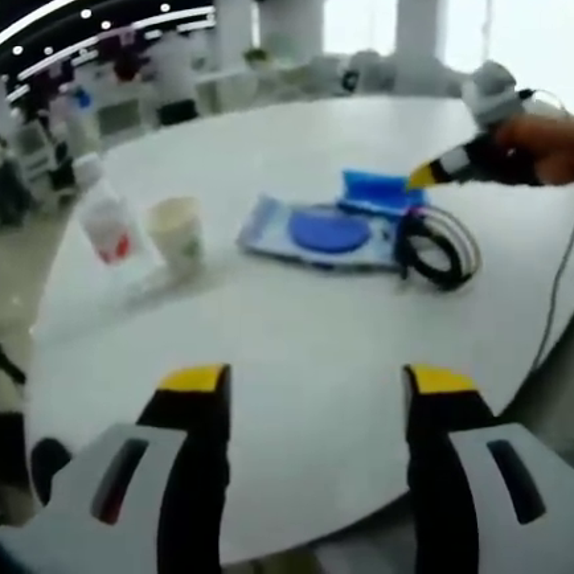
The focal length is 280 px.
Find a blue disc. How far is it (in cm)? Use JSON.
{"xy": [319, 232], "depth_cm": 37.1}
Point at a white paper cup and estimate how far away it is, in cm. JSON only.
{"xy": [175, 217], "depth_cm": 29.7}
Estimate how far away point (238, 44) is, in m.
4.184
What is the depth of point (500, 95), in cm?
22.3
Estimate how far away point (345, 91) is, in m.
2.354
